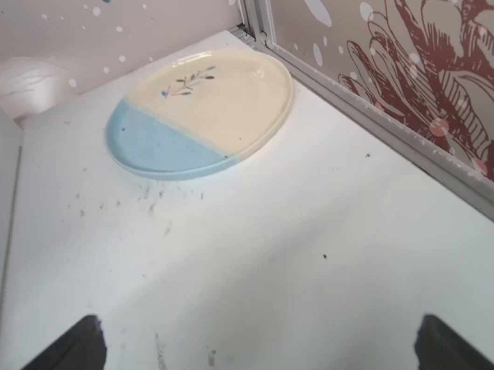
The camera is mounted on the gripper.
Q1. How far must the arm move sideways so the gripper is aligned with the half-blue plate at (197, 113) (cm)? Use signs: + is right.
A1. -6.8

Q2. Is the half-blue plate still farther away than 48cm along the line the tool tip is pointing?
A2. no

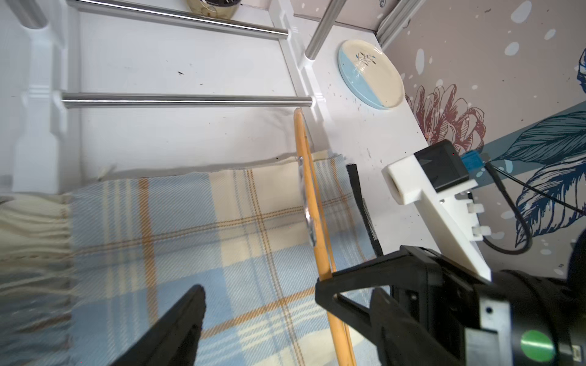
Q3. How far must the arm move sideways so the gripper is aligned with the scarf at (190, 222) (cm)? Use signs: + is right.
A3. -11.7

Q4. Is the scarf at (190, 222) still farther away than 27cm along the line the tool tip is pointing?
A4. no

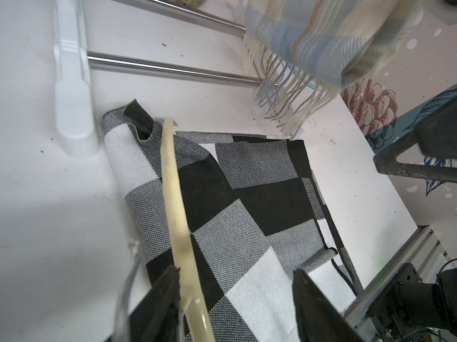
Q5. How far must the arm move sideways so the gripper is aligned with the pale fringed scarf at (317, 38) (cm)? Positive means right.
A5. 9.9

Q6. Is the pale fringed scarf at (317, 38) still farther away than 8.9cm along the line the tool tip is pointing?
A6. yes

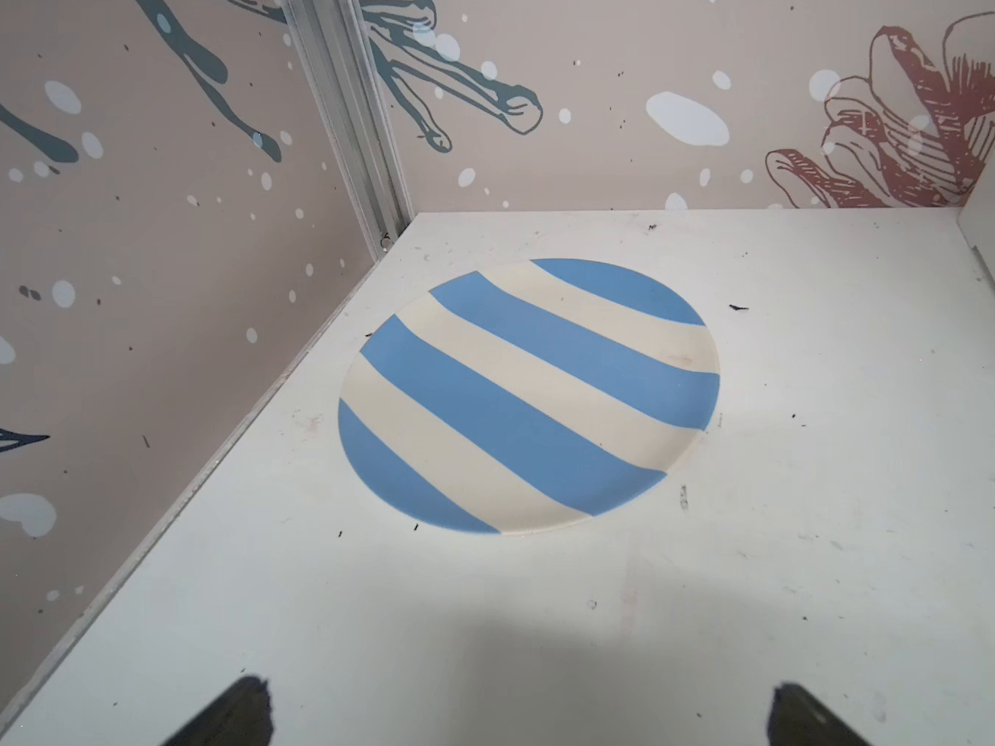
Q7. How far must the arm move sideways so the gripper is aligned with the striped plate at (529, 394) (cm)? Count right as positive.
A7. 0.4

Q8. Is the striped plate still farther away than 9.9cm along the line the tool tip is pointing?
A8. yes

